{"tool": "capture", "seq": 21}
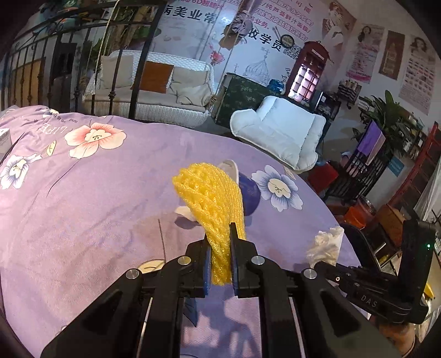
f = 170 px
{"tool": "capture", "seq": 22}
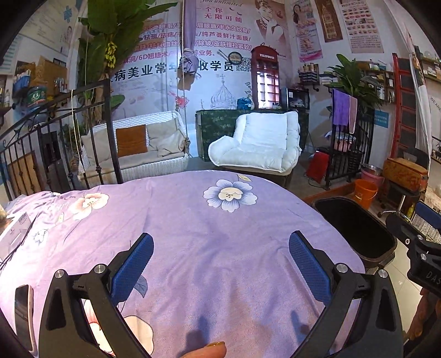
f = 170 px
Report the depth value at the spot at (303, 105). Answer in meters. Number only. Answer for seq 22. 2.591
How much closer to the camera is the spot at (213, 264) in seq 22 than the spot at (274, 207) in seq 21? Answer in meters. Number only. 0.094
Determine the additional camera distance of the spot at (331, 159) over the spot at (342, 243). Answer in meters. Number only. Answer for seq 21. 2.095
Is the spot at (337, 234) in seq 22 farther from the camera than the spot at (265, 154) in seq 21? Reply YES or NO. NO.
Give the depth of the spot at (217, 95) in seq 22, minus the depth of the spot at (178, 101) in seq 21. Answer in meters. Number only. 1.224
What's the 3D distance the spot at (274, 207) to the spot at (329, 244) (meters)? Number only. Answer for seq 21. 0.172
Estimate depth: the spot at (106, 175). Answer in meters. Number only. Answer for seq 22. 1.228
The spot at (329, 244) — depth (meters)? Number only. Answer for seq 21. 0.176
